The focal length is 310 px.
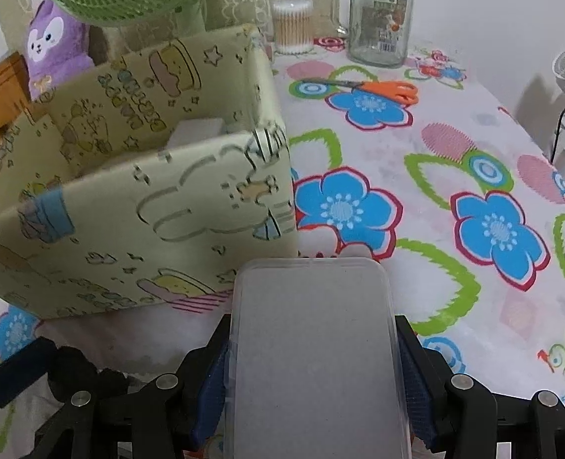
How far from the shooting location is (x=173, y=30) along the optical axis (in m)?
0.40

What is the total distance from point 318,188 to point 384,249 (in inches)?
2.59

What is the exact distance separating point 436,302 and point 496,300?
0.04m

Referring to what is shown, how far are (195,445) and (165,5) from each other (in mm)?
333

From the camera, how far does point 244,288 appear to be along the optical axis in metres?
0.11

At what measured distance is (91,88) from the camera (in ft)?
0.62

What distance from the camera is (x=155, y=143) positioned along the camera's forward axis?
0.24m

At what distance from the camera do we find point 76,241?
0.349ft

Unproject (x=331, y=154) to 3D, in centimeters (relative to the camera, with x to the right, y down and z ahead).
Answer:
(3.8, -5.9, 23.5)

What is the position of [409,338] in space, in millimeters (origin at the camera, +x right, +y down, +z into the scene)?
(42, 36, 91)

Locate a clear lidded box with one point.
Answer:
(314, 381)

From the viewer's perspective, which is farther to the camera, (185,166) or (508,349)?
(508,349)

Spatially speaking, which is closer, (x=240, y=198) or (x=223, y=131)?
(x=240, y=198)

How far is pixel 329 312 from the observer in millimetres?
101

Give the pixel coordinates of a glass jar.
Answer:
(379, 16)

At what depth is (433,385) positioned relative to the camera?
0.225 ft

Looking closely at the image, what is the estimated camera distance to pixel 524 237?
0.561ft

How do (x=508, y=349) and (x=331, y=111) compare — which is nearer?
(x=508, y=349)

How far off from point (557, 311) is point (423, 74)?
317 millimetres
